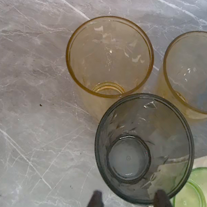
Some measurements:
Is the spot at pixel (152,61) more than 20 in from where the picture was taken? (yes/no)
No.
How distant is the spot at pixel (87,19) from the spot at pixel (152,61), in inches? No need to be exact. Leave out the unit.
9
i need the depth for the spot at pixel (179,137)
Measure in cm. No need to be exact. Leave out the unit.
21
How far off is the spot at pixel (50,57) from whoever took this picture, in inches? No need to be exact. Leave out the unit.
15
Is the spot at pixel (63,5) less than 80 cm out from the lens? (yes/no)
Yes.
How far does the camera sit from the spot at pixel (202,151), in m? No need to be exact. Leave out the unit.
0.33
